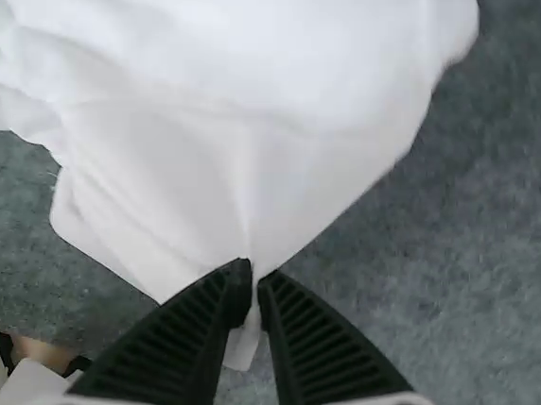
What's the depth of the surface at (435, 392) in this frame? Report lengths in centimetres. ~30.4 centimetres.
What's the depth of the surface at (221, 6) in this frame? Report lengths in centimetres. ~19.7 centimetres.
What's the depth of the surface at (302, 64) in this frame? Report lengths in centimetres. ~20.3 centimetres.
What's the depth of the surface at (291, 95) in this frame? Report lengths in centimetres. ~20.5 centimetres.
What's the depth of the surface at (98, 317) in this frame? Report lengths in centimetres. ~26.1 centimetres.
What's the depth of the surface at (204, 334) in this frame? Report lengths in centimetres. ~9.9 centimetres.
